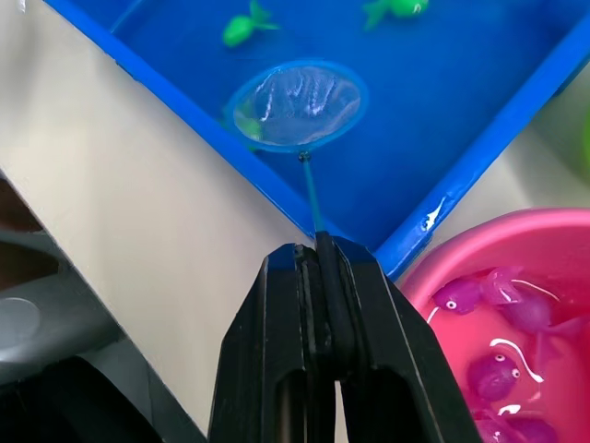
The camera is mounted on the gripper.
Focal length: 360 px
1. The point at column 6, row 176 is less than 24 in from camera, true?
Yep.
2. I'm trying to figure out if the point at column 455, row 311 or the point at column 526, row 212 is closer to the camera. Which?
The point at column 526, row 212.
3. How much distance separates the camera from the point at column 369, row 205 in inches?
Approx. 7.7 in.
